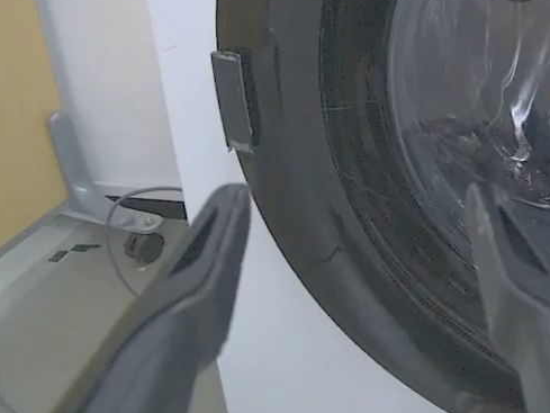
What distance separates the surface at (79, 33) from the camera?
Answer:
around 100.6 cm
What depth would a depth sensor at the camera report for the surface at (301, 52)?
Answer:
around 31.1 cm
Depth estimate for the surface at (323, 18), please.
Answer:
around 30.3 cm
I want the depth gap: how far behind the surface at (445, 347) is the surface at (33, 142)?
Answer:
around 64.6 cm
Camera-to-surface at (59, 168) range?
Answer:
around 108.1 cm
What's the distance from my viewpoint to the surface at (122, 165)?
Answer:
around 113.6 cm
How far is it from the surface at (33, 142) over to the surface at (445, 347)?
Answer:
around 86.4 cm
